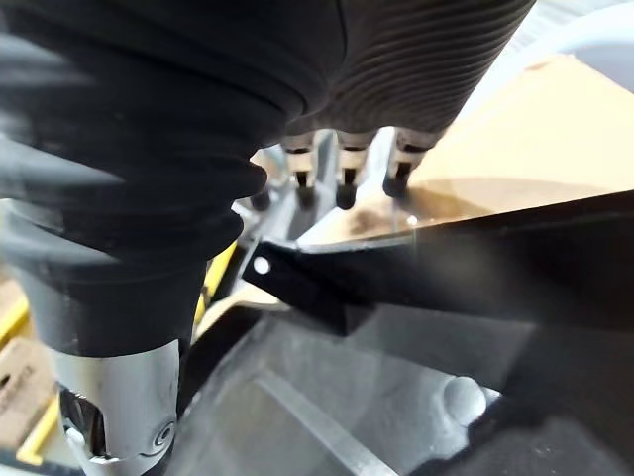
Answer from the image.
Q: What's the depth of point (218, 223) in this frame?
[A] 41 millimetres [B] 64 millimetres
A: [B]
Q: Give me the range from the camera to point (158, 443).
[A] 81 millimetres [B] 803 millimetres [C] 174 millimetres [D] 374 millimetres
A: [A]
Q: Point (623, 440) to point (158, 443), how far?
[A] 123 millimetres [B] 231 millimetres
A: [A]
